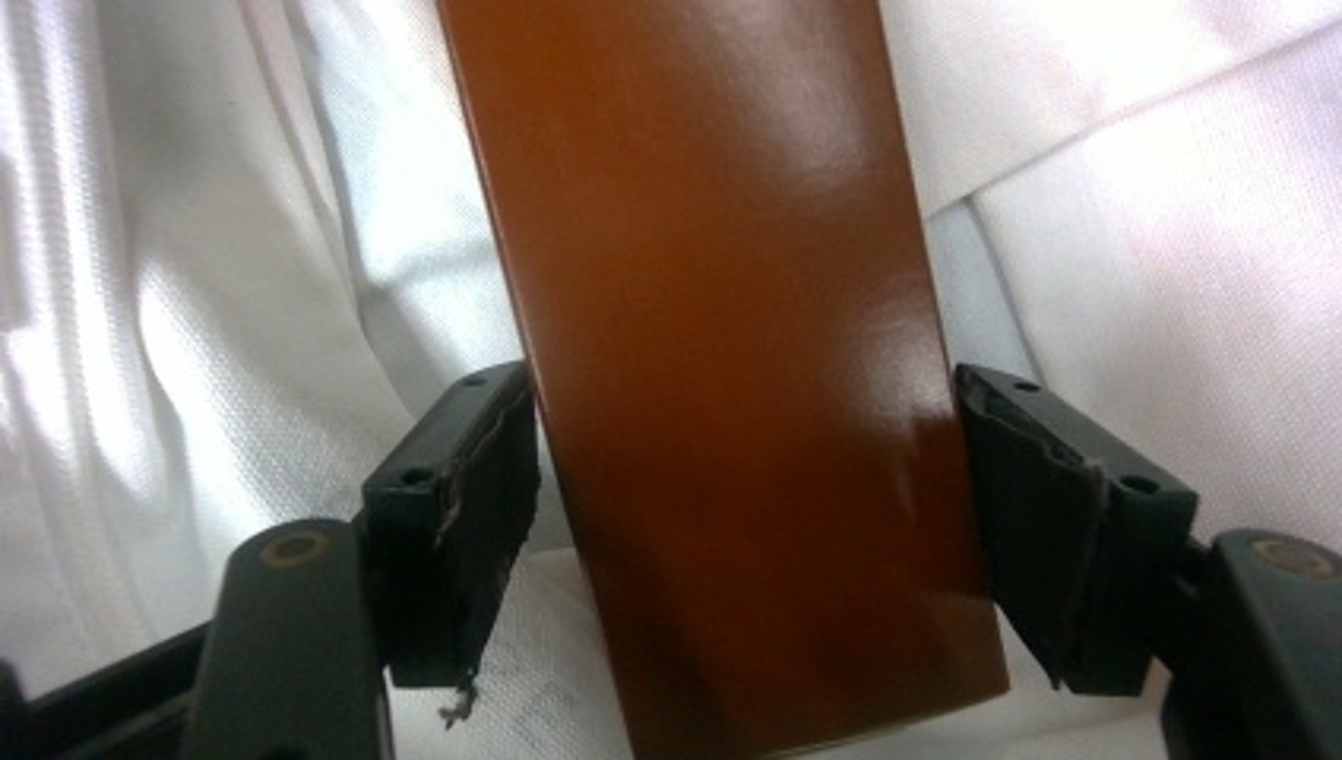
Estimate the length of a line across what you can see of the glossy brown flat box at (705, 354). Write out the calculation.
Real span ≈ 5.1 cm
Endpoints: (539, 393), (933, 301)
Apparent span = √((933 − 539)² + (393 − 301)²) = 405 px
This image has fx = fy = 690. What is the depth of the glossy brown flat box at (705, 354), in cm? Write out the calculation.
Depth = focal length × real span / apparent span = 690 × 5.1 / 405 = 8.7 cm
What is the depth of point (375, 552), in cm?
6.9
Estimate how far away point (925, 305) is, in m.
0.09
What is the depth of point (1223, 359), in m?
0.13
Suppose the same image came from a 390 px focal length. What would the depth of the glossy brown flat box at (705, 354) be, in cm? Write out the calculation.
Depth = focal length × real span / apparent span = 390 × 5.1 / 405 = 4.9 cm
